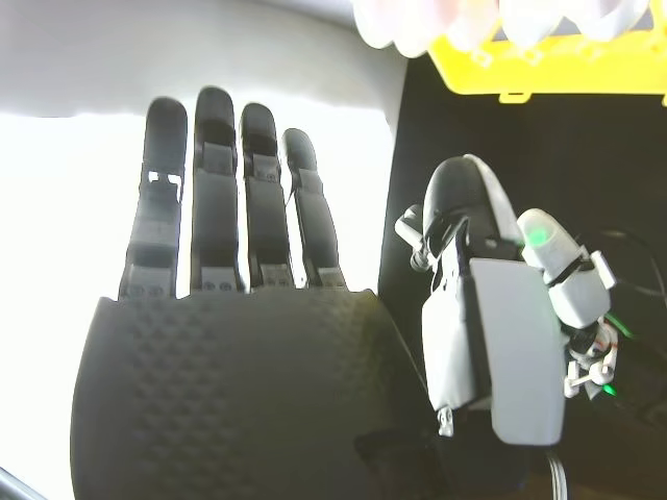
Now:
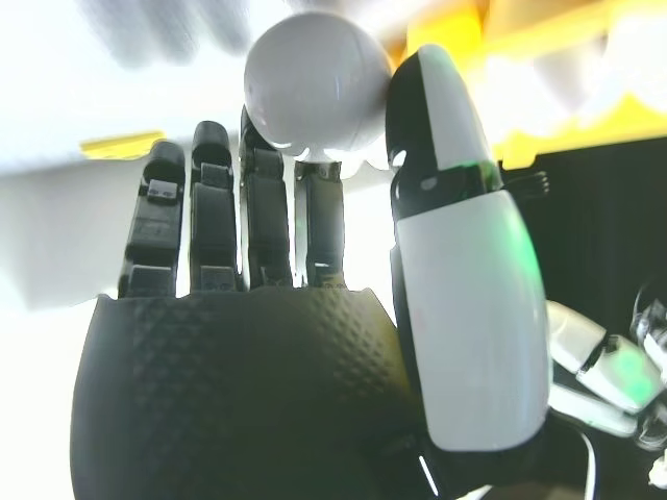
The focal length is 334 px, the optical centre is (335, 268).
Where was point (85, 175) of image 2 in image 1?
out of view
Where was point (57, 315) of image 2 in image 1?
[18, 123]
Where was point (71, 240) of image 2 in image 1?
[52, 44]
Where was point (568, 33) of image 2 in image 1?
out of view
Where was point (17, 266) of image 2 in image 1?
out of view
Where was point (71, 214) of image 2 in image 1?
[59, 15]
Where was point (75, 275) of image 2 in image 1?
[48, 86]
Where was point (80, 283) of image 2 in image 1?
[52, 97]
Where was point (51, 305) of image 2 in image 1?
[13, 110]
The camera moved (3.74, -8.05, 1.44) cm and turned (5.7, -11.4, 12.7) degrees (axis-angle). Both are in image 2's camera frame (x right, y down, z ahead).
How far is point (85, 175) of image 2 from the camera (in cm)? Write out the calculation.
In image 1: out of view, so can't triangulate
Depth ~ 30.0 cm
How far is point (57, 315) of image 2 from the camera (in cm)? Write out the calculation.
In image 1: (18, 123)
Lens distortion: too large to triangulate
Depth ~ 29.7 cm
